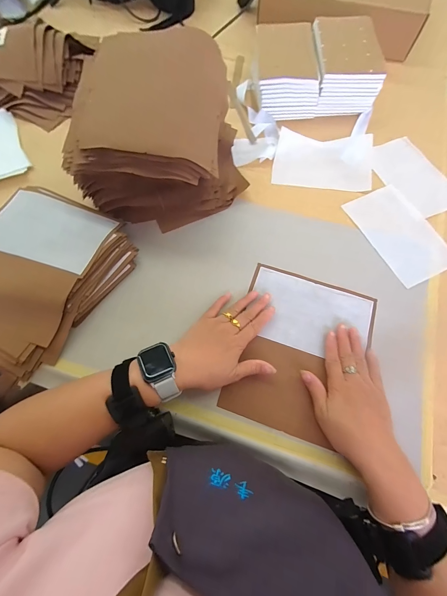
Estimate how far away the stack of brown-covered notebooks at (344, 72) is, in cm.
54.3
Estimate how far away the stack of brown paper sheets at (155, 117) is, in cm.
44.2
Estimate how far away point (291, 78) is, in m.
0.51
